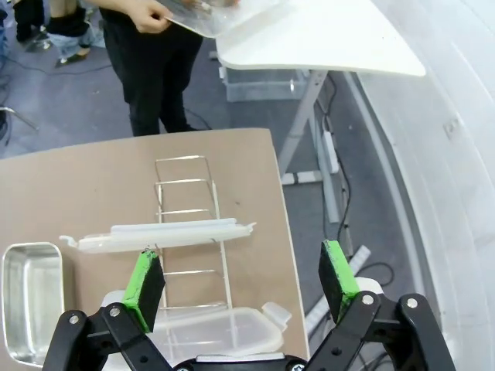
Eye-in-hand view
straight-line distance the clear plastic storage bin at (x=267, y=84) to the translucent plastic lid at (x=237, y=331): 58.1 inches.
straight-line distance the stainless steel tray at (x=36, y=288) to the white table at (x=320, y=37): 32.9 inches.
